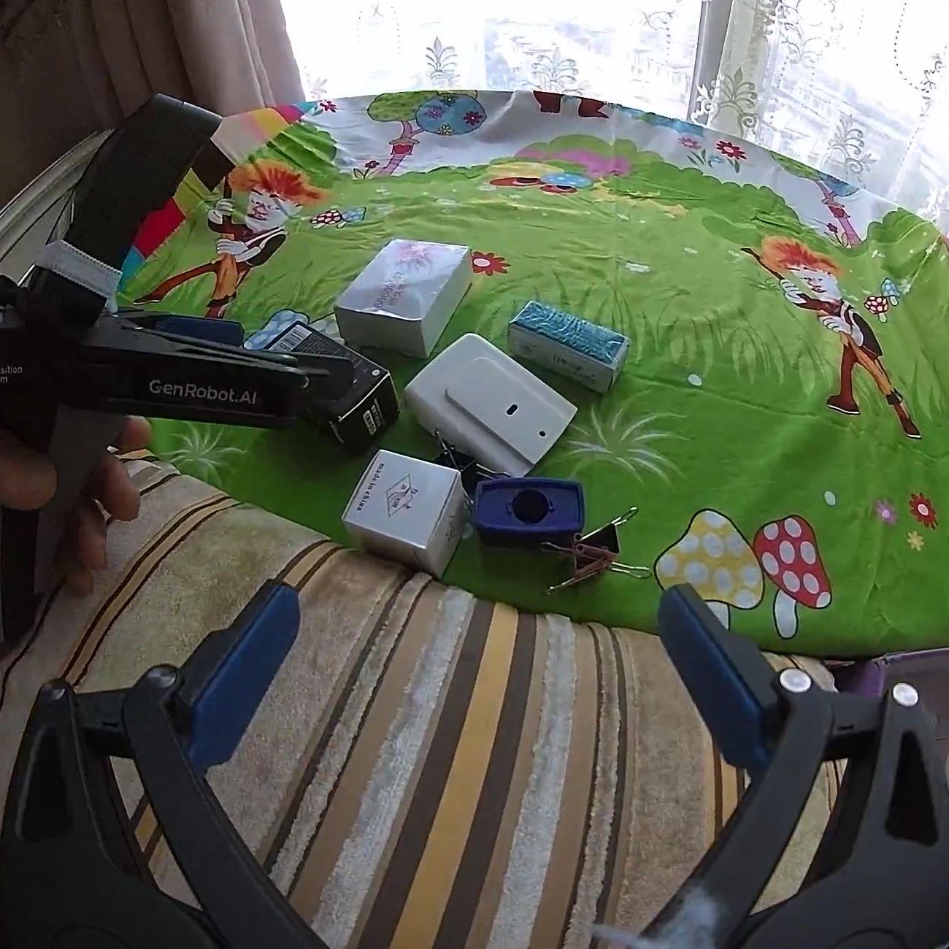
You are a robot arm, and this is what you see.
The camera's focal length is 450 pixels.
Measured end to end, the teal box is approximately 7.1 centimetres.
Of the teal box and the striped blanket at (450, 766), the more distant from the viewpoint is the teal box.
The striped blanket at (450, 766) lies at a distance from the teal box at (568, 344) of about 21.8 centimetres.
